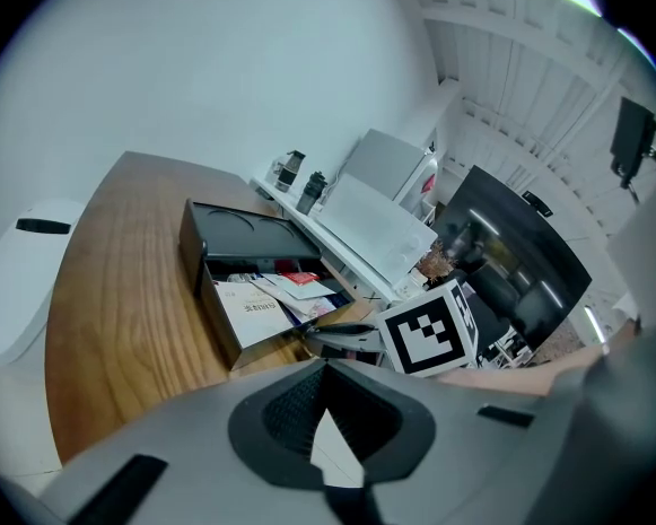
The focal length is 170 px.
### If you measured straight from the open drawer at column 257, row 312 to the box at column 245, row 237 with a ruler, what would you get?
It's about 12.2 centimeters.

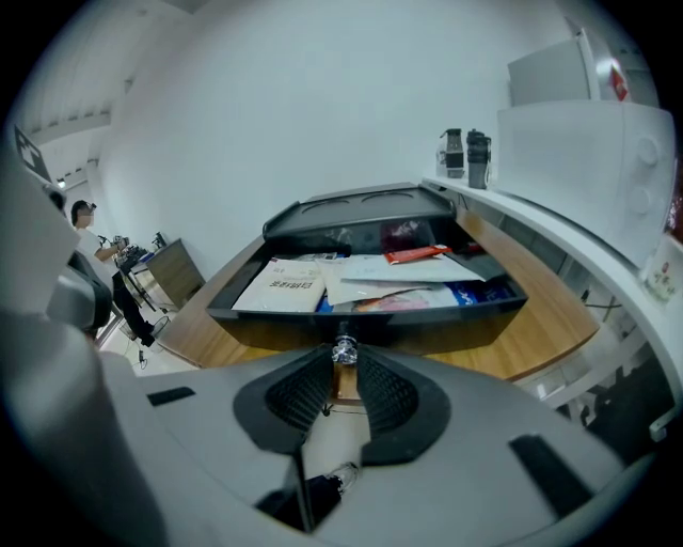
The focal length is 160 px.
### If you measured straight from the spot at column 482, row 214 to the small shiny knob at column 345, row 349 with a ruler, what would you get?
It's about 101.3 centimeters.

